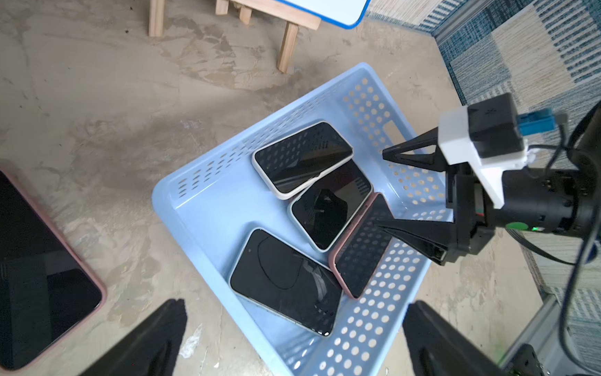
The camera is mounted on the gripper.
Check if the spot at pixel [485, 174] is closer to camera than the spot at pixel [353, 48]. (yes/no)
yes
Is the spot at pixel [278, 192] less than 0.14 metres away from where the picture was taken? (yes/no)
no
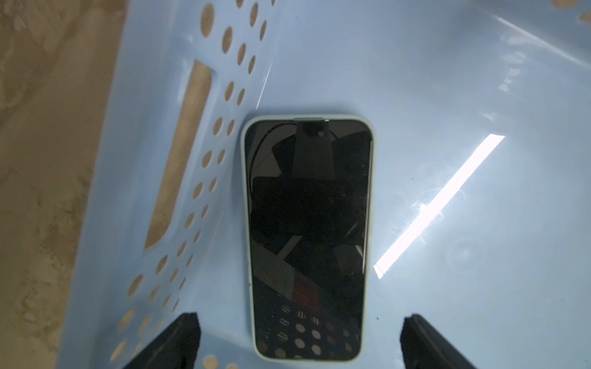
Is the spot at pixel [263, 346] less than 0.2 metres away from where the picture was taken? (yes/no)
yes
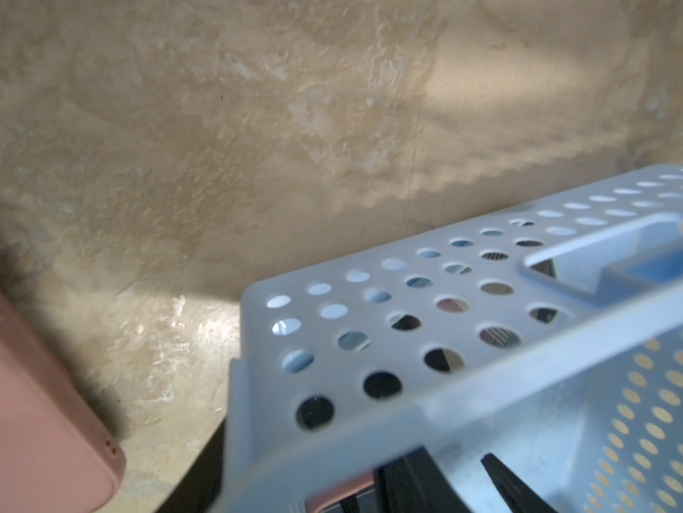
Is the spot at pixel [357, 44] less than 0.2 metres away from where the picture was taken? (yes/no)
yes
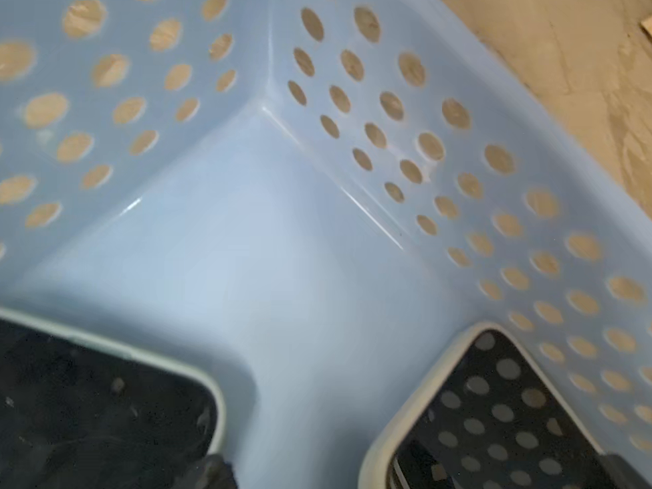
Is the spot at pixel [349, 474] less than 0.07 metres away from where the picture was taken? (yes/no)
no
